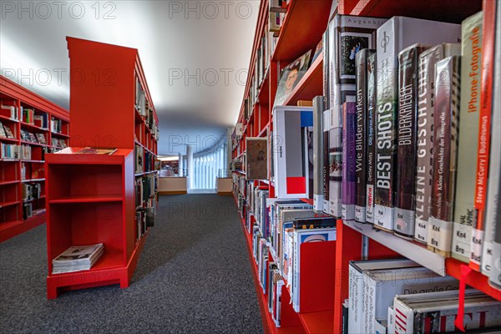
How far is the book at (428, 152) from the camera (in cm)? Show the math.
Endpoints: (447, 43), (414, 237)
Real size ≈ 28.4 cm
Size in pixels = √((447 − 414)² + (237 − 43)²) = 197 px
Focal length ≈ 200 px
Distance from the camera = focal length × real size / size in pixels = 200 × 28.4 / 197 = 28.8 cm
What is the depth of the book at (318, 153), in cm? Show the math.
Endpoints: (318, 95), (317, 211)
Real size ≈ 31.0 cm
Size in pixels = √((318 − 317)² + (211 − 95)²) = 116 px
Distance from the camera = focal length × real size / size in pixels = 200 × 31.0 / 116 = 53.4 cm
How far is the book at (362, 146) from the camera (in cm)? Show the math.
Endpoints: (363, 49), (361, 222)
Real size ≈ 34.5 cm
Size in pixels = √((363 − 361)² + (222 − 49)²) = 173 px
Distance from the camera = focal length × real size / size in pixels = 200 × 34.5 / 173 = 39.9 cm
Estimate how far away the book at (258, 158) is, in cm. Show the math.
Endpoints: (256, 137), (256, 180)
Real size ≈ 32.4 cm
Size in pixels = 180 − 137 = 43 px
Distance from the camera = focal length × real size / size in pixels = 200 × 32.4 / 43 = 150.7 cm
